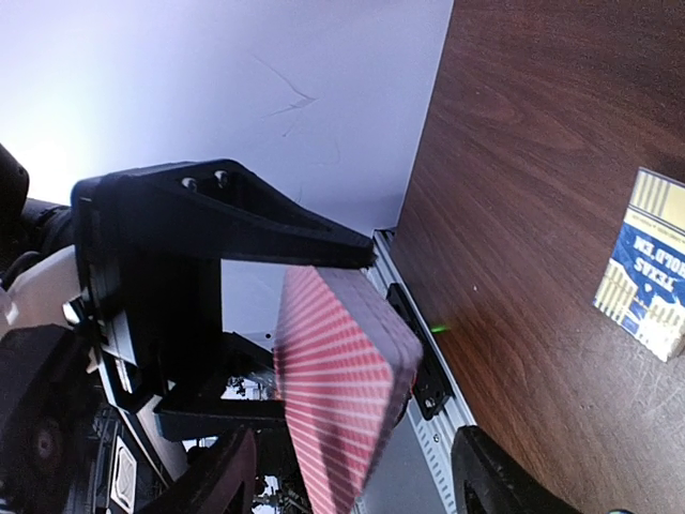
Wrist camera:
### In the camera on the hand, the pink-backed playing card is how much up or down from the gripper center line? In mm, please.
32 millimeters up

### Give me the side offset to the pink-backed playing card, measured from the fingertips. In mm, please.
2 millimeters left

